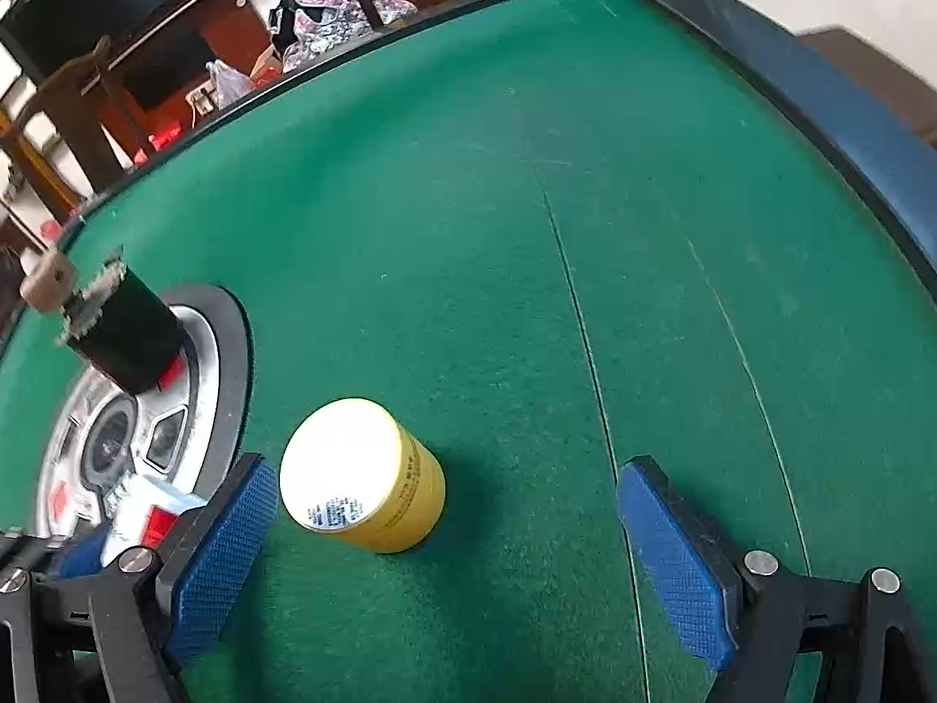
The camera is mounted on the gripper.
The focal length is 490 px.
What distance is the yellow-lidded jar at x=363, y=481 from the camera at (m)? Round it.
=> About 0.13m.
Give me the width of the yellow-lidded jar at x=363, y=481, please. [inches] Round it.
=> About 2in.
